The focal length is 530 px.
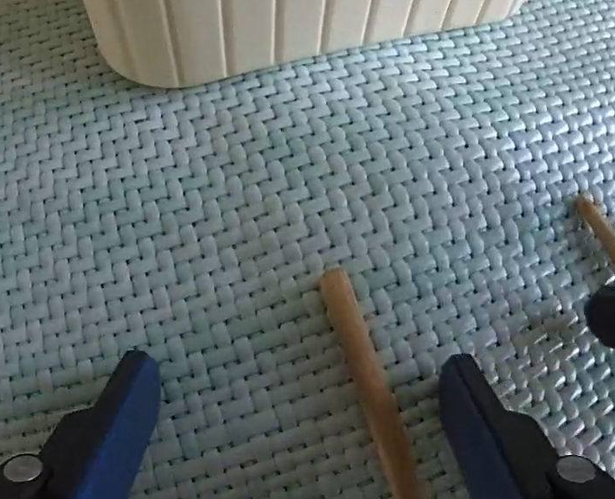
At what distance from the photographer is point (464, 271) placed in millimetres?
139

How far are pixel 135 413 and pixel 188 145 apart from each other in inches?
3.12

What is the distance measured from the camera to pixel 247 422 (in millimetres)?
122

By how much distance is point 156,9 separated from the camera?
0.124 meters

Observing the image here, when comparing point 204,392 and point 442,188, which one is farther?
point 442,188

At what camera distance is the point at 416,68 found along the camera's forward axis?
16.8 centimetres

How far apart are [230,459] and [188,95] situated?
0.345ft

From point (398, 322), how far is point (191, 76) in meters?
0.092

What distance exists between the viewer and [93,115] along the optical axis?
152 mm

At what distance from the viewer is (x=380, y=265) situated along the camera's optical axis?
0.453ft

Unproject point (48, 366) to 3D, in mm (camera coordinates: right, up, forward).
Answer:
(-65, -30, 123)

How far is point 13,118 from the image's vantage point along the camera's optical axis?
150 millimetres

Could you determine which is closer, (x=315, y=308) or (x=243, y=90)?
(x=315, y=308)

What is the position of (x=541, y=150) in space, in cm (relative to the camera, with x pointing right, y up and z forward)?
(7.5, 3.1, 15.6)

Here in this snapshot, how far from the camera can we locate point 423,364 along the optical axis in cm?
12.9

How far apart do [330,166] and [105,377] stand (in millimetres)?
83

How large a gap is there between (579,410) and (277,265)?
0.298 ft

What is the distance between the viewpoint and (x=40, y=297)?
12.9 centimetres

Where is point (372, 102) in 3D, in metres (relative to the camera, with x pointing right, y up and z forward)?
(0.020, 0.045, 0.159)

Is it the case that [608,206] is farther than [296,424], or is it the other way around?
[608,206]

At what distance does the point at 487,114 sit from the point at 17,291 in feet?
0.489
